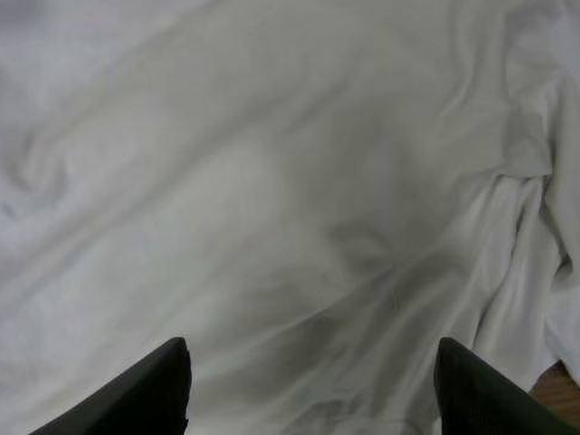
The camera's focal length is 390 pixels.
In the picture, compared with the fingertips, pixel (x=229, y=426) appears lower.
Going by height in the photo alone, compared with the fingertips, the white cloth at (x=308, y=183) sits higher.
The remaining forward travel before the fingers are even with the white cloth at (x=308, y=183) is 5.0 in.
